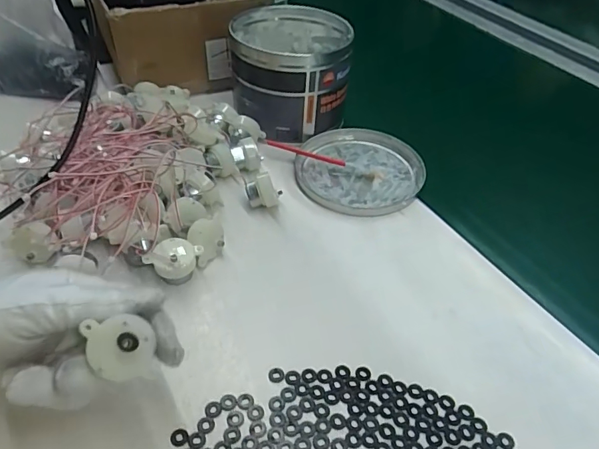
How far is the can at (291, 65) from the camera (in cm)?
51.8
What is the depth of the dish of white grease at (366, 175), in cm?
47.9
